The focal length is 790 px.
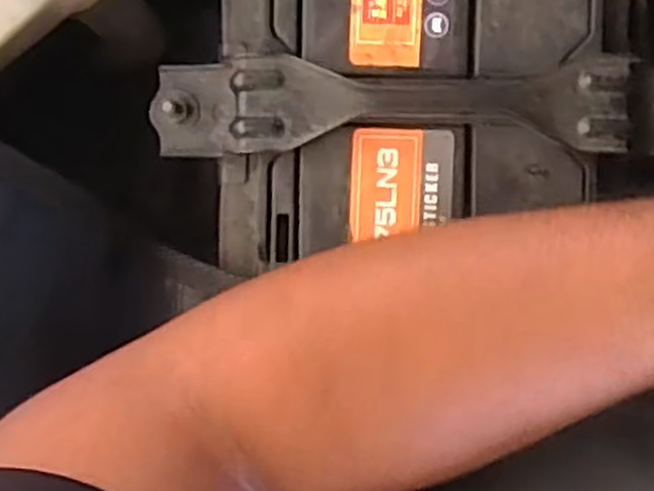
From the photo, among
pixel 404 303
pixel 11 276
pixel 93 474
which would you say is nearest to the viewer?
pixel 93 474

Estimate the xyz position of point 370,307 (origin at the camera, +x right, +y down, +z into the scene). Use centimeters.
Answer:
(1.3, 1.9, 24.1)

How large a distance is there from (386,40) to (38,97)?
23.5cm

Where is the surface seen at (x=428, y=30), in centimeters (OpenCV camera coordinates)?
(4.1, -8.6, 31.7)

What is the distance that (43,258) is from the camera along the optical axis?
0.293 metres

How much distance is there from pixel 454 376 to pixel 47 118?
32.6cm

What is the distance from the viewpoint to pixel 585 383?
9.88 inches

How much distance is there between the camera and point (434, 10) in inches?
12.45

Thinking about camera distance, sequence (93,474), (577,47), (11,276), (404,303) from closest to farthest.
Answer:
1. (93,474)
2. (404,303)
3. (11,276)
4. (577,47)

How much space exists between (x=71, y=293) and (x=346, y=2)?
159 millimetres

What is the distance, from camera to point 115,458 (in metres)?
0.218

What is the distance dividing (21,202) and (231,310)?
0.328 feet

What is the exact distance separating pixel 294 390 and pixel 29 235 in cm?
12.5

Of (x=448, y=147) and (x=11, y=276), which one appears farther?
(x=448, y=147)

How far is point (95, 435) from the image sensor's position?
22.4 centimetres

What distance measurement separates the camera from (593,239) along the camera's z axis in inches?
10.04

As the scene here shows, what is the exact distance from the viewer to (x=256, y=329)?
0.792 ft

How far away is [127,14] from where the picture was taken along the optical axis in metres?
0.415

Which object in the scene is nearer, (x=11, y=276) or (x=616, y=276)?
(x=616, y=276)

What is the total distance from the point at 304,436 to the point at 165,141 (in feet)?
0.525

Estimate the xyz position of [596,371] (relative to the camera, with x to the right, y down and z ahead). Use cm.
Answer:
(8.5, 4.0, 25.0)

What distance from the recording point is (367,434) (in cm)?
24.0

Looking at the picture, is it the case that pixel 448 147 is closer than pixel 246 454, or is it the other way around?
pixel 246 454
